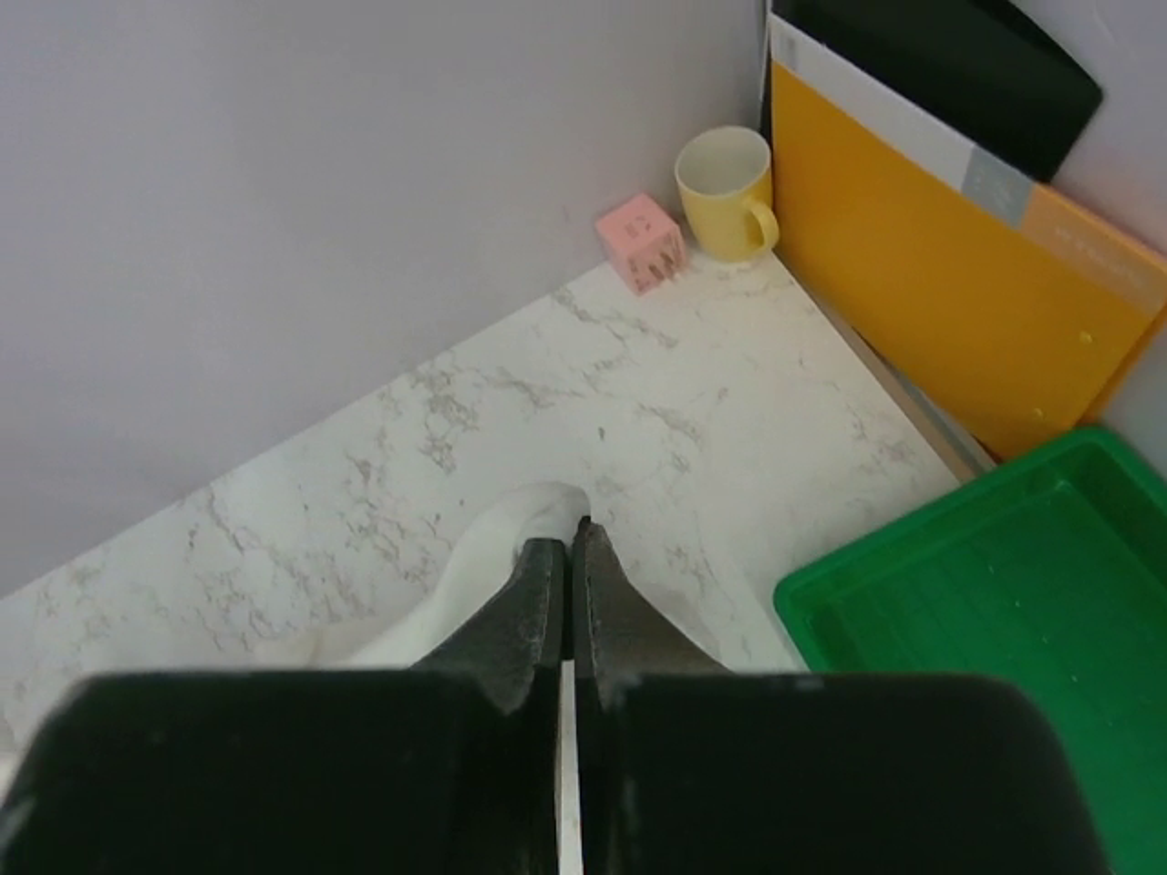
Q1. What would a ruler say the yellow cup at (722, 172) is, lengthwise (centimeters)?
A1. It's about 11.6 centimeters long.

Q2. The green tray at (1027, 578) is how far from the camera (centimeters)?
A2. 49.2 centimeters.

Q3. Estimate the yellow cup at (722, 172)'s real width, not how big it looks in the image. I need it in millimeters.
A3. Around 74 millimeters across.

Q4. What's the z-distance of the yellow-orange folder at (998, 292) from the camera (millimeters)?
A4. 452 millimeters, roughly.

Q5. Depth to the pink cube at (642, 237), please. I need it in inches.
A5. 25.7 inches from the camera.

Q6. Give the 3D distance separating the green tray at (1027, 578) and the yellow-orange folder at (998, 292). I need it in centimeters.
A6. About 20.0 centimeters.

